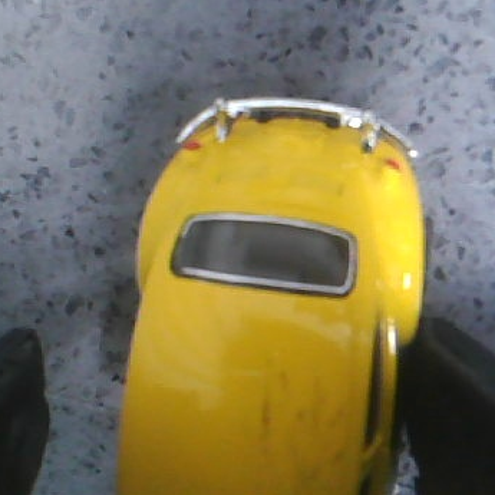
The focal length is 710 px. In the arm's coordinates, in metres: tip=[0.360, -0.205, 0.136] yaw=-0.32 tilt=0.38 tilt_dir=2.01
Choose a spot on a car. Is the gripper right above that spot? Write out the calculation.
Car: pixel (280, 266)
Going straight down, the gripper lands at: (219, 410)
Error right in the picture ≈ 0.012 m
Error up in the picture ≈ 0.027 m
Picture right, in the arm's axes = (cos(yaw), sin(yaw)) = (cos(-0.32), sin(-0.32)) = (0.949, -0.315)
Picture up, in the arm's axes = (-sin(yaw), cos(yaw)) = (0.315, 0.949)
Move = error right × picture right + error up × picture up = 0.012 × (0.949, -0.315) + 0.027 × (0.315, 0.949) = (0.020, 0.022) m
Goal = tip + move = (0.360, -0.205) + (0.020, 0.022) = (0.380, -0.183) m
Distance to move = √(0.020² + 0.022²) = 0.030 m
Lined up (within 0.02 m)? 0.030 ≥ 0.02, so no
